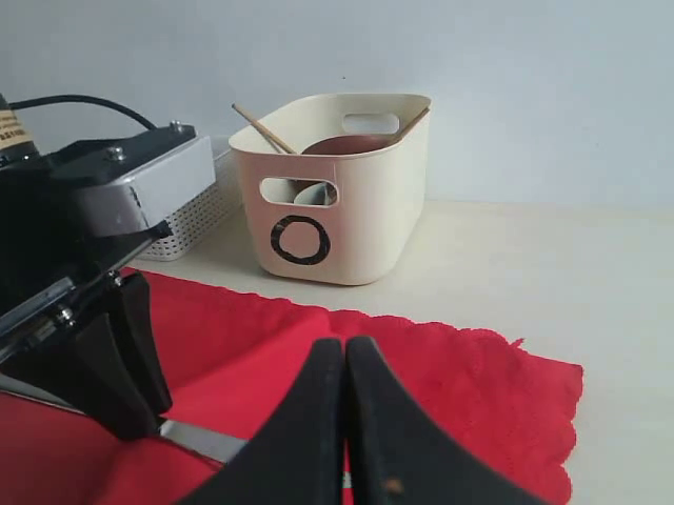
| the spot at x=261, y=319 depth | 46 cm |
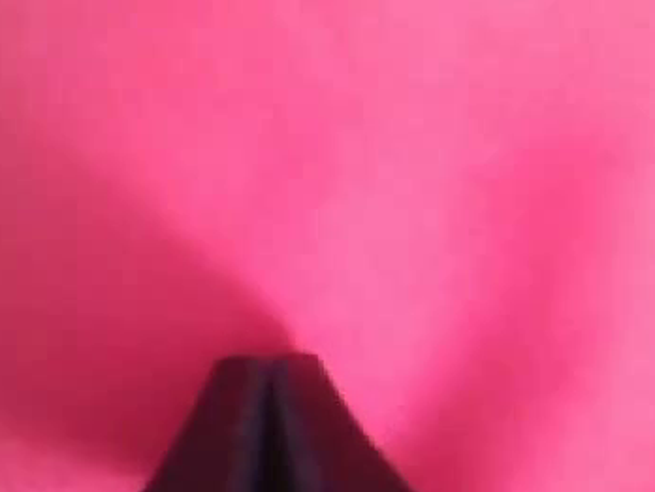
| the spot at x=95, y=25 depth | 11 cm |
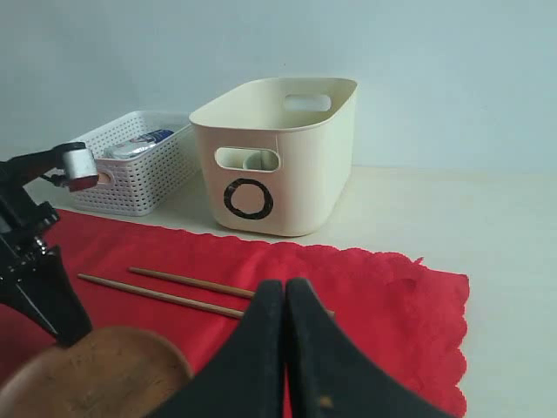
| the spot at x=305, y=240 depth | 50 cm |
